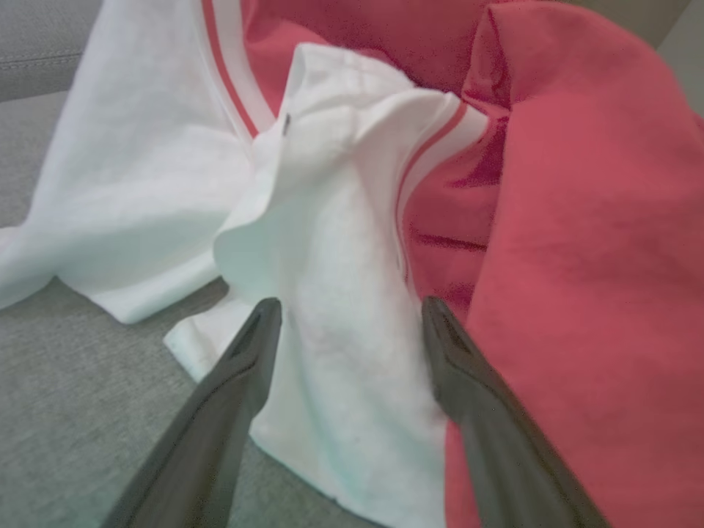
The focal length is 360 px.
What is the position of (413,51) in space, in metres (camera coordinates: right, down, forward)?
(0.021, -0.073, 0.125)

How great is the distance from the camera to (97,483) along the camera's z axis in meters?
0.082

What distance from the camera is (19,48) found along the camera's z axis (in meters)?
0.306

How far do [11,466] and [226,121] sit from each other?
11.5cm

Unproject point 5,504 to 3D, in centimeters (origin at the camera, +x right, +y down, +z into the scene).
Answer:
(-8.1, 5.6, 7.6)

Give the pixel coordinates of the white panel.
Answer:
[350, 220]

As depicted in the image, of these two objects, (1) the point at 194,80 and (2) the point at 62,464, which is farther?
(1) the point at 194,80

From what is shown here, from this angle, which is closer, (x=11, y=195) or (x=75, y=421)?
(x=75, y=421)

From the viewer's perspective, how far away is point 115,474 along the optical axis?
84 mm

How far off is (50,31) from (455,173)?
1.363 ft

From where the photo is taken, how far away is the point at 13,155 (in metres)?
0.154

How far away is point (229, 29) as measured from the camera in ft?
0.393

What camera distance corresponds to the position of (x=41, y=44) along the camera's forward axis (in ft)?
1.036

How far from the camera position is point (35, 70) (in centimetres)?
31.6

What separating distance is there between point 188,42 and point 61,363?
0.354 ft

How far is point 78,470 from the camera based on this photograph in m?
0.083
